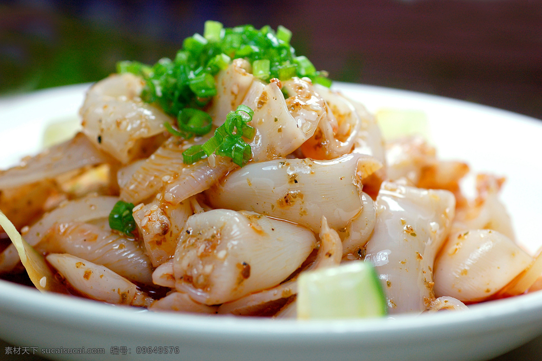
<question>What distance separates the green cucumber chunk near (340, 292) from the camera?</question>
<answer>122 mm.</answer>
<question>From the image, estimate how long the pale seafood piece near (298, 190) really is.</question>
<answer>42 mm.</answer>
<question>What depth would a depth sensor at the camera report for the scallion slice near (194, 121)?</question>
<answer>169 mm.</answer>
